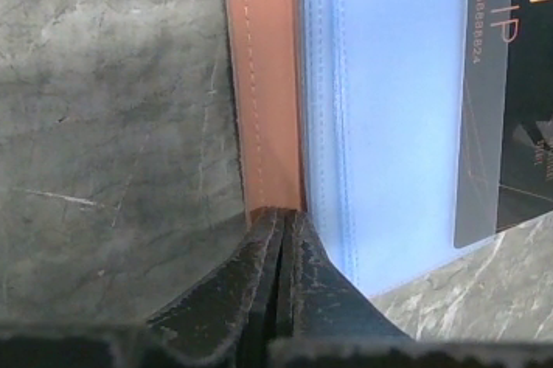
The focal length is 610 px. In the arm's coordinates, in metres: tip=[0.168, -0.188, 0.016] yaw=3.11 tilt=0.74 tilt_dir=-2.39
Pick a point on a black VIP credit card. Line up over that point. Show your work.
Black VIP credit card: pixel (539, 83)
Where the gripper would land: (295, 210)
Offset right in the picture ~ 0.069 m
Offset up in the picture ~ 0.028 m
Picture right, in the arm's axes = (cos(yaw), sin(yaw)) = (cos(3.11), sin(3.11)) = (-1.000, 0.032)
Picture up, in the arm's axes = (-sin(yaw), cos(yaw)) = (-0.032, -1.000)
Move = offset right * picture right + offset up * picture up = 0.069 * (-1.000, 0.032) + 0.028 * (-0.032, -1.000) = (-0.070, -0.026) m
Goal = tip + move = (0.168, -0.188) + (-0.070, -0.026) = (0.098, -0.214) m
Length of the move = sqrt((-0.070)**2 + (-0.026)**2) = 0.075 m
Lined up before moving (within 0.02 m)? 0.075 >= 0.02, so no
